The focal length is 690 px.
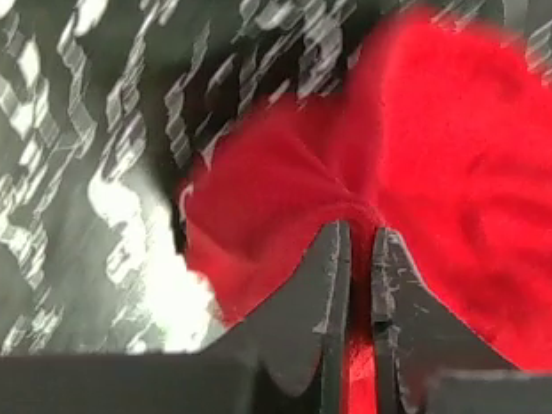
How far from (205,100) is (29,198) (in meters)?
0.116

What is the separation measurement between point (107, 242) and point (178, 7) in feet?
0.488

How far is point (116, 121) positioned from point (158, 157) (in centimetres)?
3.3

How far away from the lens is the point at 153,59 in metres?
0.425

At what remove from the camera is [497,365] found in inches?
3.10

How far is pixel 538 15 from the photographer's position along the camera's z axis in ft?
1.634

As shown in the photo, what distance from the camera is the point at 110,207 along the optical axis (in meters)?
0.437

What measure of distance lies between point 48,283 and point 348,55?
0.235 m

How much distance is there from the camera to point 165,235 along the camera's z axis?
1.479 feet

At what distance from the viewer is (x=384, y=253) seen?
126mm

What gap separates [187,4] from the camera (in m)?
0.423

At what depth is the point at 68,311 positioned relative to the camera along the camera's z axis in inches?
17.47

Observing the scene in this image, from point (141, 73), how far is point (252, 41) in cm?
7.2

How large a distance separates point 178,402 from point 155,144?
405mm

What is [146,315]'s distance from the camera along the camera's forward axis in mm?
459

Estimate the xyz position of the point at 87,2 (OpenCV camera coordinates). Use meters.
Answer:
(-0.107, -0.118, 0.407)

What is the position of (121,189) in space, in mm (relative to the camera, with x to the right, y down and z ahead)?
(-92, -12, 437)

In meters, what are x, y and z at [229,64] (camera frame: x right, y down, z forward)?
(-0.028, -0.090, 0.439)
